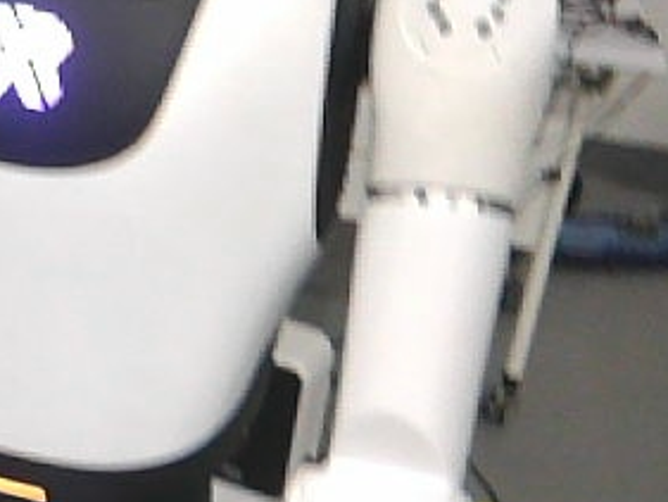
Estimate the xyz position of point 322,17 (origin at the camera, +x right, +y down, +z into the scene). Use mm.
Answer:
(-7, -123, 634)

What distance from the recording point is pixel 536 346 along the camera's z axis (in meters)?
2.670

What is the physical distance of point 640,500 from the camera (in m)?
2.215

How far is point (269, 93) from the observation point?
0.627 m

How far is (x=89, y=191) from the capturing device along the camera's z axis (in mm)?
615

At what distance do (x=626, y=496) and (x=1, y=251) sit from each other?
5.915 feet

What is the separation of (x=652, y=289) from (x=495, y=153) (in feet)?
8.076

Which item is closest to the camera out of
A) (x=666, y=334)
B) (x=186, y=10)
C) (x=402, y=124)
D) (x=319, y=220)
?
(x=186, y=10)

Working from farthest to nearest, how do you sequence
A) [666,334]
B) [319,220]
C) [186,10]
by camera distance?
[666,334], [319,220], [186,10]

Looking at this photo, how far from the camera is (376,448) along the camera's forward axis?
64.8 centimetres

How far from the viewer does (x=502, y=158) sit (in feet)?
2.150

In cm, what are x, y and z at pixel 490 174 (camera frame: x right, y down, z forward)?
(8.4, -4.1, 65.2)

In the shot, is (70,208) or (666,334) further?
(666,334)

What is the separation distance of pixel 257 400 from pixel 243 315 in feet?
0.385

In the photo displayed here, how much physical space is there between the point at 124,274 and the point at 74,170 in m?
0.065

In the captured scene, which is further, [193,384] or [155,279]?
[193,384]

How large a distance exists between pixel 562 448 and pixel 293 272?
5.672ft

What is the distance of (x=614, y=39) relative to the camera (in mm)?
2076

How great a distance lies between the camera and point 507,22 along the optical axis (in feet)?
2.111

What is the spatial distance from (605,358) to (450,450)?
6.867 feet

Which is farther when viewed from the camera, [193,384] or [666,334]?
[666,334]

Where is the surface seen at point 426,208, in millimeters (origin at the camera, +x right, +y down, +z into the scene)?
(50, -23, 648)

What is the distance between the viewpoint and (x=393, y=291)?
2.128ft
